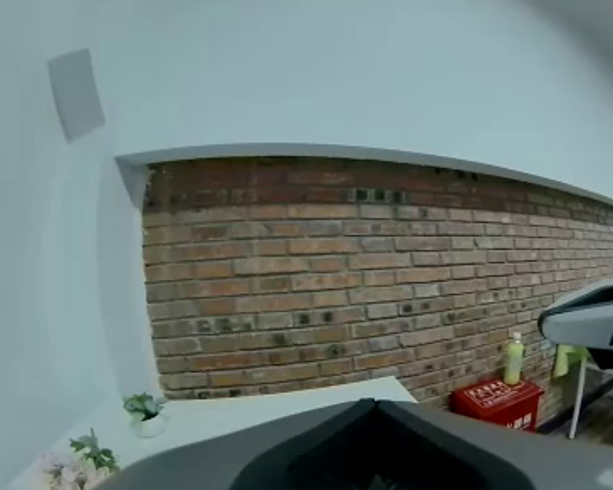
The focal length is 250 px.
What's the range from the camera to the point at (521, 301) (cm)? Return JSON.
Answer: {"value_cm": 85.4}
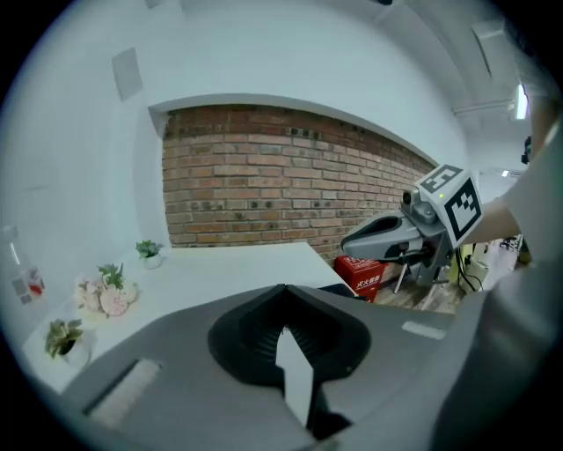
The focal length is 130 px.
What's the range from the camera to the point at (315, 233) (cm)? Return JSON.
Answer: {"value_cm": 81.9}
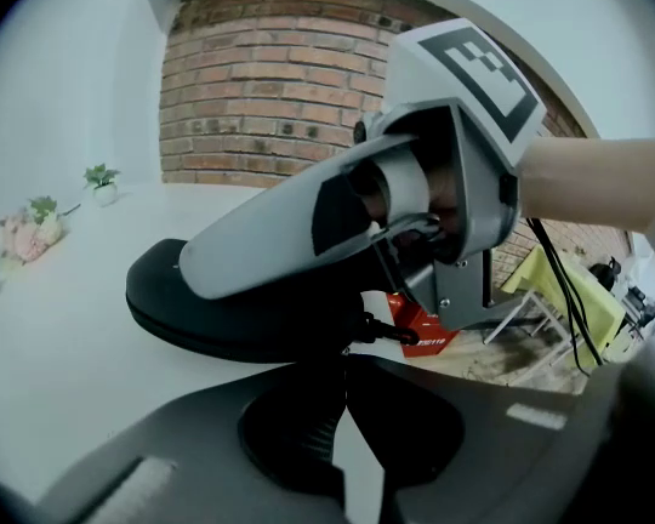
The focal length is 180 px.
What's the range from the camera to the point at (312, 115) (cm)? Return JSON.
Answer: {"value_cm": 47.0}
